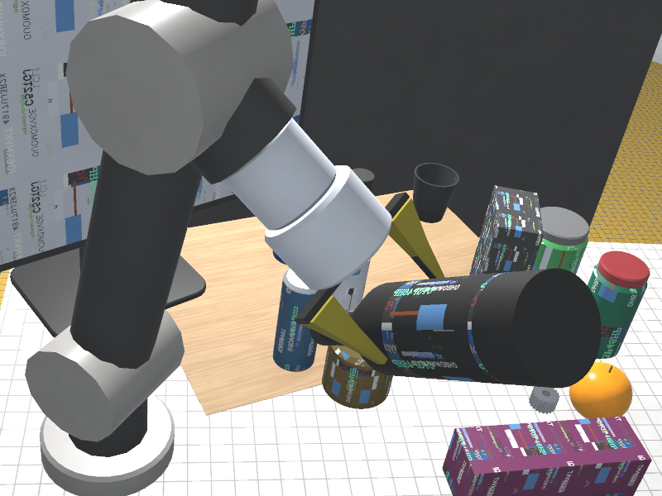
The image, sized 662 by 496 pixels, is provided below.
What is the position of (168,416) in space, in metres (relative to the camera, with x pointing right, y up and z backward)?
(-0.179, -0.186, -0.981)

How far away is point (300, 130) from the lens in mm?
629

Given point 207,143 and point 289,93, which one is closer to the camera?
point 207,143

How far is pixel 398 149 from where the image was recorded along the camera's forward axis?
1673 millimetres

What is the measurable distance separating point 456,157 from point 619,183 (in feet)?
4.62

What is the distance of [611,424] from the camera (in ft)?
3.33

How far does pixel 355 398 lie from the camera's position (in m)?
1.06

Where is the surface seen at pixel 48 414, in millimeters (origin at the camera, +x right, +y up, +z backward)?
(-282, -167, -889)

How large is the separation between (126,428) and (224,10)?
0.50 meters

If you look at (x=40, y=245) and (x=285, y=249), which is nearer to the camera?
(x=285, y=249)

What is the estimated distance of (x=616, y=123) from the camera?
1.70m

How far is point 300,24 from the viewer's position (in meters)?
1.17

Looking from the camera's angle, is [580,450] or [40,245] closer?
[580,450]

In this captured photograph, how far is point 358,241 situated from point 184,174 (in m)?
0.17

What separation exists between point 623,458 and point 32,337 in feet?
2.33

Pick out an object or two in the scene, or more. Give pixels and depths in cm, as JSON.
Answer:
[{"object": "cup", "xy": [432, 195], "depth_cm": 139.0}, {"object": "can", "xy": [290, 334], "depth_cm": 107.3}]

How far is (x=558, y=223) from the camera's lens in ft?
4.22

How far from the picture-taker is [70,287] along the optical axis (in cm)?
116.9
